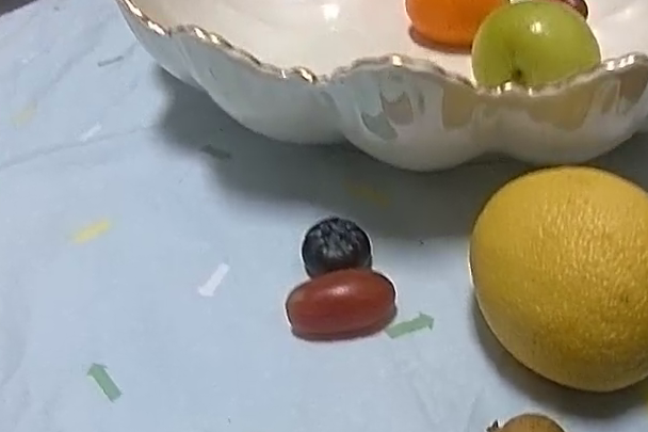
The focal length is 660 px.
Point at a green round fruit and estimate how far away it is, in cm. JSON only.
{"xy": [533, 40], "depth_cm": 20.7}
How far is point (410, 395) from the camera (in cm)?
17.1
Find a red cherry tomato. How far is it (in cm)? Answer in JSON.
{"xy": [350, 300], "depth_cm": 18.2}
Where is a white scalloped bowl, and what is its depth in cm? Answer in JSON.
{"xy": [255, 5], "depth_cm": 30.9}
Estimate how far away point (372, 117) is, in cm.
17.6
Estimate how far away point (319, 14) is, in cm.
31.9
